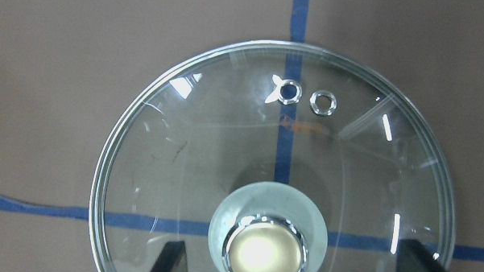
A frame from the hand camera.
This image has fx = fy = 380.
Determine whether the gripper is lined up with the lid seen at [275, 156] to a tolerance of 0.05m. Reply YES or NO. YES
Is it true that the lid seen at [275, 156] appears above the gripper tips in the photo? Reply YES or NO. YES
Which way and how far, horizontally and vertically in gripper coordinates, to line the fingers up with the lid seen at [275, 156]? left 0.007m and up 0.024m
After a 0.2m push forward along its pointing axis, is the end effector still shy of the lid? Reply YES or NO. NO
